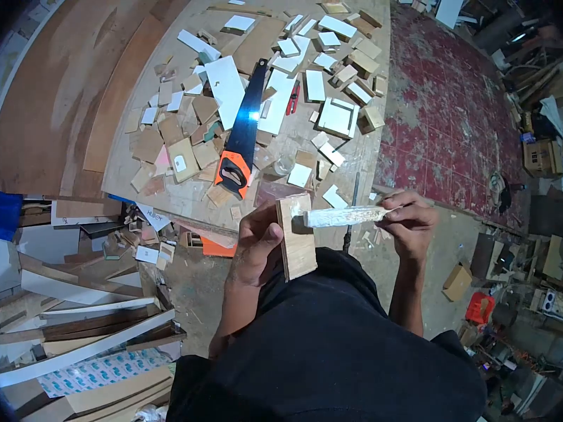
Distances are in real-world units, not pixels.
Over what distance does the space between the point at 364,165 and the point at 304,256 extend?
64.8 centimetres

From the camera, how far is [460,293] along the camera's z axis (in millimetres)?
1521

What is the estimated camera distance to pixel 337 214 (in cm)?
23.8

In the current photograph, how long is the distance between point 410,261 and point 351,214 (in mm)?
159

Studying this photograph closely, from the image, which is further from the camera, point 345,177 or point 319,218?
point 345,177

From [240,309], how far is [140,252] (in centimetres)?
147.4

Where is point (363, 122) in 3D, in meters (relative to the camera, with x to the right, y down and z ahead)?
(0.327, -0.360, 0.776)

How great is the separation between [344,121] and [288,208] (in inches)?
25.77

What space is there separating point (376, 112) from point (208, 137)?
654 mm

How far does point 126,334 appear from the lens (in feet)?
3.502

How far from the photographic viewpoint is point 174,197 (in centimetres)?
75.1

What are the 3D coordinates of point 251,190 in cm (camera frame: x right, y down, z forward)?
(-10.6, -7.4, 76.1)

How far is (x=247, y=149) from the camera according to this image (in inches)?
28.67

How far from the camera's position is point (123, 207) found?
141.1cm

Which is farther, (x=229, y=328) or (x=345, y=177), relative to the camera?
(x=345, y=177)

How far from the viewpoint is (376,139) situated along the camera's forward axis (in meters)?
0.771

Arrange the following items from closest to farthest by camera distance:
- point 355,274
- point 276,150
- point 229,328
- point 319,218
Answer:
point 319,218 → point 229,328 → point 355,274 → point 276,150

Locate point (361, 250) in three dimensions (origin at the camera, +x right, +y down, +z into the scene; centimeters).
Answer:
(59.9, 29.1, 152.8)

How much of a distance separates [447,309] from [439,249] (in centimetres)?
72.7

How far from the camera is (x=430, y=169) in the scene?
56.09 inches

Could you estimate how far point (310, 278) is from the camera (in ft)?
1.285

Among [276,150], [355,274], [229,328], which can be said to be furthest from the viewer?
[276,150]
